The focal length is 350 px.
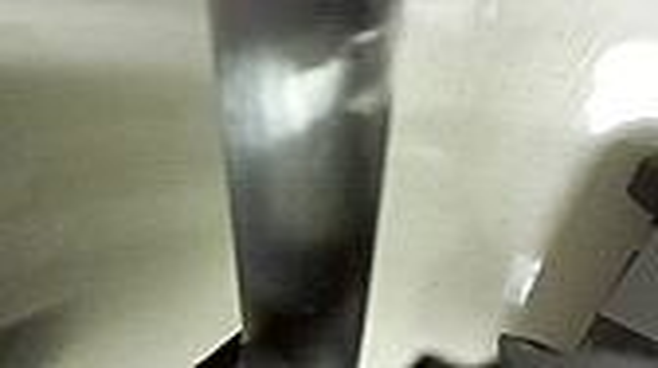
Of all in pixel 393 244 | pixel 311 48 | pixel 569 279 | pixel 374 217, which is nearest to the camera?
pixel 311 48

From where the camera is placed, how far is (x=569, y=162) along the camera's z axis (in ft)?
2.034

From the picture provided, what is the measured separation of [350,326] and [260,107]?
0.066 m

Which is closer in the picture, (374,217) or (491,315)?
(374,217)

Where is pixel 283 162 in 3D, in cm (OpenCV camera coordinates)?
(-1.0, -0.5, 8.0)

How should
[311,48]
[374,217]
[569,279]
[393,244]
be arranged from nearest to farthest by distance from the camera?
1. [311,48]
2. [374,217]
3. [569,279]
4. [393,244]

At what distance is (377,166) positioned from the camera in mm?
94

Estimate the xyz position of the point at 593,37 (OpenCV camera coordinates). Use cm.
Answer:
(42.4, -23.6, 56.6)

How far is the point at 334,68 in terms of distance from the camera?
0.073 m

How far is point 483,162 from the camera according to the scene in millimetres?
678

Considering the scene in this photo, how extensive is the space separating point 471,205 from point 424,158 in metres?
0.131

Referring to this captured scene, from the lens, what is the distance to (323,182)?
82mm

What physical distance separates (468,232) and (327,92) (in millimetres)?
715

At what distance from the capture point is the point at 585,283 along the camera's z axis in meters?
0.638

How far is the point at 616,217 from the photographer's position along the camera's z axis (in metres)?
0.595

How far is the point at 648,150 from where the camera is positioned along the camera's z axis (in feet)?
1.844

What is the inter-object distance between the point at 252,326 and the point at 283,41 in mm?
75

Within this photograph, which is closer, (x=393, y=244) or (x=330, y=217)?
(x=330, y=217)

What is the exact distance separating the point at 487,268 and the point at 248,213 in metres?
0.741

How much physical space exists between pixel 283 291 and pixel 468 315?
30.79 inches

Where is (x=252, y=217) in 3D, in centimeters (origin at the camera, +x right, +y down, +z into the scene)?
(-1.8, 0.8, 8.6)

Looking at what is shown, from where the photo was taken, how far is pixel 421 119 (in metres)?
0.704

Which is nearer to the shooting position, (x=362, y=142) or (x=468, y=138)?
(x=362, y=142)
